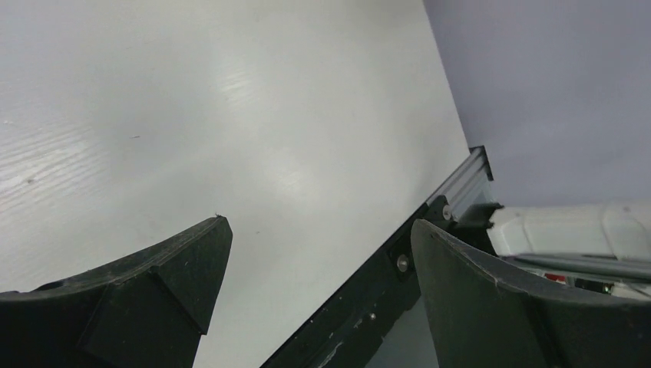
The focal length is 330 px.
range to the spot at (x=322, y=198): 0.48 meters.
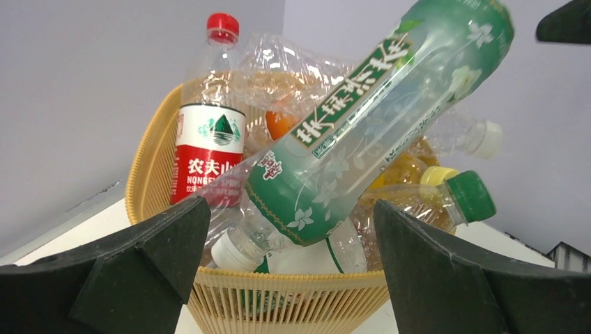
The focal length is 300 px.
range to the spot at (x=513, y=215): 0.63 meters.
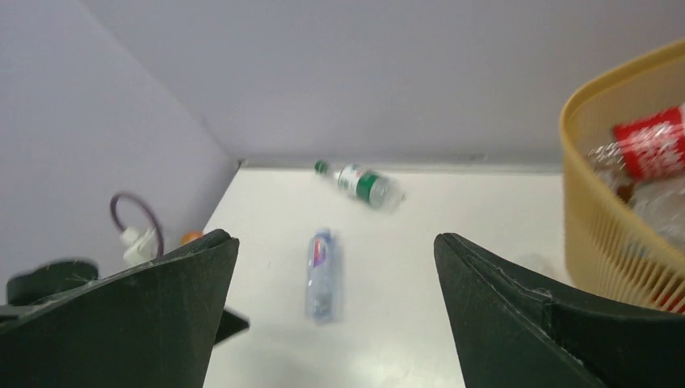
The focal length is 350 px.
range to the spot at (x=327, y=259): 0.67 meters.
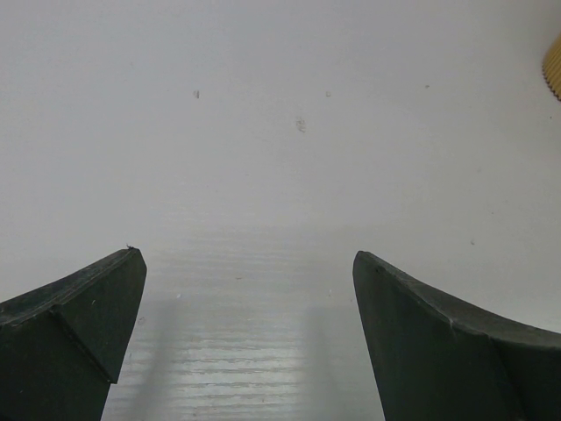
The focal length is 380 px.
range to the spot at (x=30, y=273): 0.19 meters.
